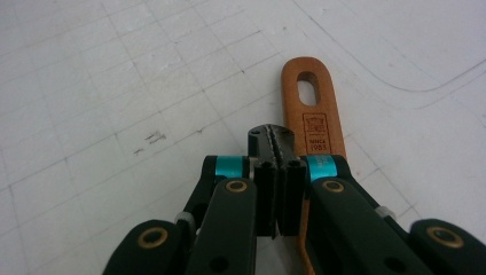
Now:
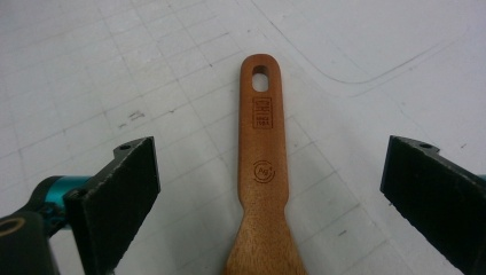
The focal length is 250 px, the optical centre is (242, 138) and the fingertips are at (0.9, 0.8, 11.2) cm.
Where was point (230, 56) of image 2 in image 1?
[266, 60]
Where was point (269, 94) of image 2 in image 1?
[322, 109]
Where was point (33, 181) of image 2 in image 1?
[28, 228]
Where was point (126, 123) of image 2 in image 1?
[143, 147]
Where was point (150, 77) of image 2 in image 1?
[170, 87]
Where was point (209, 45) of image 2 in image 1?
[238, 46]
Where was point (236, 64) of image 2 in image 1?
[274, 70]
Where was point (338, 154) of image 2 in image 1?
[413, 183]
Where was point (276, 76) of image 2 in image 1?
[328, 85]
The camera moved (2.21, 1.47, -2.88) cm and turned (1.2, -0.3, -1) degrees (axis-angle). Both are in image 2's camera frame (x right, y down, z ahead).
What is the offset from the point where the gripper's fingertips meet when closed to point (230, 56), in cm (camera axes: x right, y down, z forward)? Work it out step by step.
In image 1: (266, 60)
Lens distortion: small
With the camera's turn undone = (266, 60) rotated by (-1.2, 0.3, 1) degrees = (268, 66)
Shift in x = 268 − 230 = 38 px
Pixels from centre = 268 − 242 = 26 px
Depth = (focal length × move right − pixels from centre × move ahead) / shift = (250 × 2.21 − 26 × (-2.88)) / 38 = (552.5 − (-74.88)) / 38 = 627.38 / 38 = 16.5 cm
Right of the camera = (x − centre x) × depth / focal length = (230 − 242) × 16.5 / 250 = -0.8 cm
Down from the camera = (y − centre y) × depth / focal length = (56 − 138) × 16.5 / 250 = -5.4 cm
Offset = (right, down, depth) − fingertips = (-0.8, -5.4, 16.5) − (0.9, 0.8, 11.2) = (-1.7, -6.2, 5.3) cm
Between the fingers? no
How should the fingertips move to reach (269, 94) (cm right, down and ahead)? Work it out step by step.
In image 1: (322, 109)
Lens distortion: small
With the camera's turn undone = (322, 109) rotated by (-1.2, 0.3, 1) degrees = (324, 116)
Shift in x = 324 − 269 = 55 px
Pixels from centre = 324 − 242 = 82 px
Depth = (focal length × move right − pixels from centre × move ahead) / shift = (250 × 2.21 − 82 × (-2.88)) / 55 = (552.5 − (-236.16)) / 55 = 788.66 / 55 = 14.3 cm
Right of the camera = (x − centre x) × depth / focal length = (269 − 242) × 14.3 / 250 = 1.5 cm
Down from the camera = (y − centre y) × depth / focal length = (94 − 138) × 14.3 / 250 = -2.5 cm
Offset = (right, down, depth) − fingertips = (1.5, -2.5, 14.3) − (0.9, 0.8, 11.2) = (0.6, -3.3, 3.1) cm
Between the fingers? no
